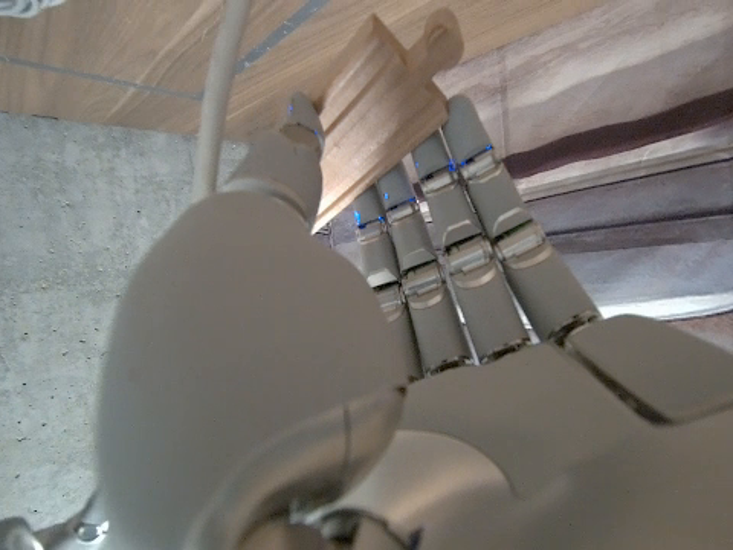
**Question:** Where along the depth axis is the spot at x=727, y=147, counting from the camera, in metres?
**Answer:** About 0.324 metres.

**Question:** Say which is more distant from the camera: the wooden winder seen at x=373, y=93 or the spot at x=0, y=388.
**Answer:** The spot at x=0, y=388.

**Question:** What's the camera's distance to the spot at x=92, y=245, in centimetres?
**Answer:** About 69.4 centimetres.

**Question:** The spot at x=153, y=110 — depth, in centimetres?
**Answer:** About 63.6 centimetres.

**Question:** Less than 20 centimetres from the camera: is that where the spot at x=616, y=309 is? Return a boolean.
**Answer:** False

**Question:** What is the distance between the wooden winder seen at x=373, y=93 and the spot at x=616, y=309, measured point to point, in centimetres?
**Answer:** About 43.3 centimetres.

